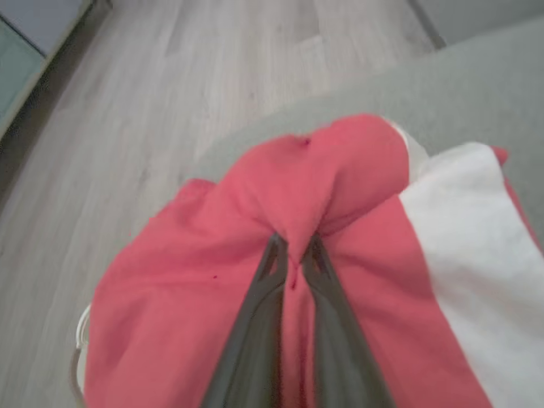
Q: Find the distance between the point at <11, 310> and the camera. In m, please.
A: 0.92 meters
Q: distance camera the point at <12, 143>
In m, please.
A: 1.72 meters
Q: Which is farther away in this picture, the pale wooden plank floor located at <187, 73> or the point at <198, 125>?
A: the pale wooden plank floor located at <187, 73>
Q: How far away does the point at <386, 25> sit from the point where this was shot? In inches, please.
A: 35 inches
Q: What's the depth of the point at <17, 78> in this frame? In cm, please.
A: 142 centimeters
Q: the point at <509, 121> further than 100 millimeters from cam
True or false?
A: true
